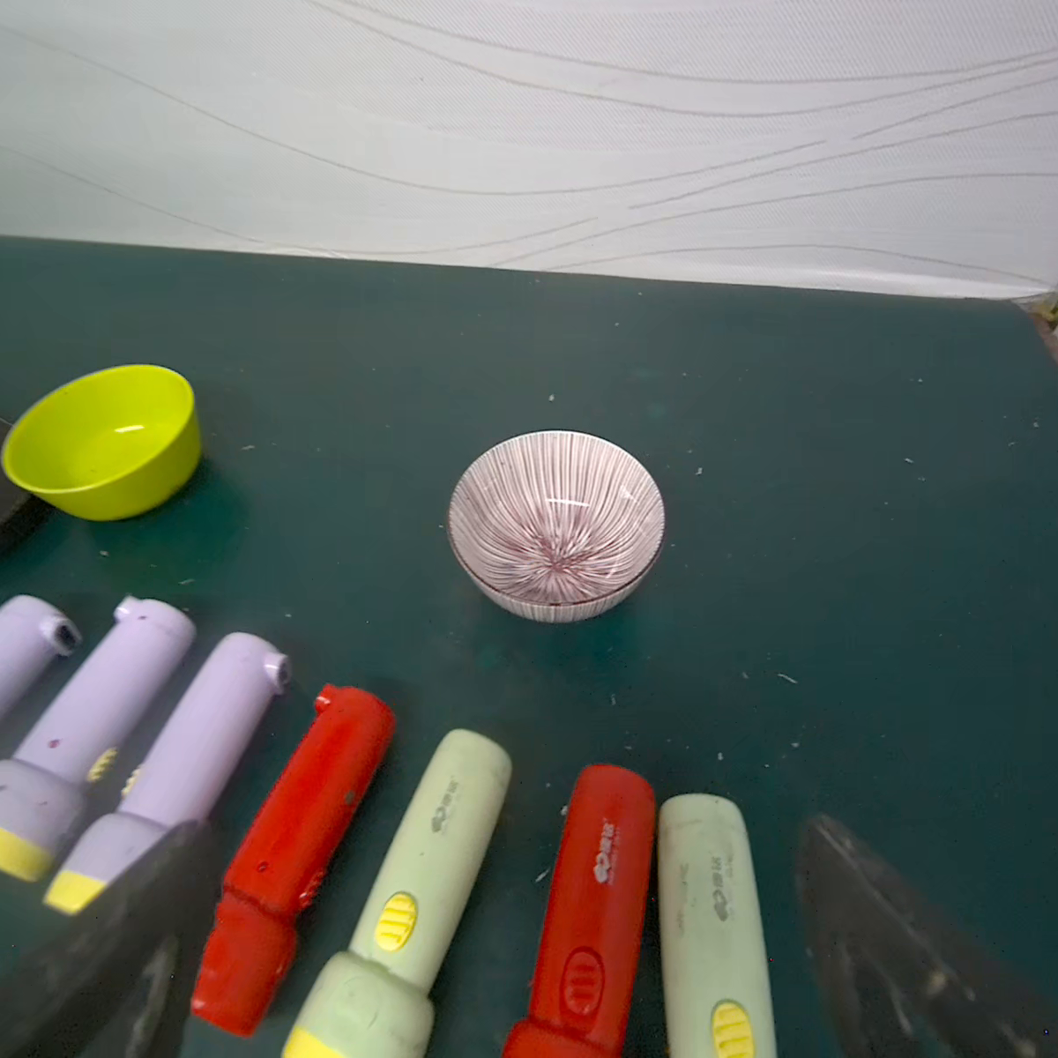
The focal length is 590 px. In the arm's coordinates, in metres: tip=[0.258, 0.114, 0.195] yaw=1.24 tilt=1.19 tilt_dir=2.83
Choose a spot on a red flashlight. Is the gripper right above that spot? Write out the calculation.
Red flashlight: at (275, 875)
Spot straight below the gripper: (518, 989)
Offset right in the picture ≈ -0.095 m
Offset up in the picture ≈ 0.031 m
Picture right, in the arm's axes = (cos(yaw), sin(yaw)) = (cos(1.24), sin(1.24)) = (0.325, 0.946)
Picture up, in the arm's axes = (-sin(yaw), cos(yaw)) = (-0.946, 0.325)
Move = offset right × picture right + offset up × picture up = -0.095 × (0.325, 0.946) + 0.031 × (-0.946, 0.325) = (-0.060, -0.080) m
Target = tip + move = (0.258, 0.114) + (-0.060, -0.080) = (0.198, 0.034) m
Distance to move = √((-0.060)² + (-0.080)²) = 0.100 m
Lined up (within 0.02 m)? 0.100 ≥ 0.02, so no
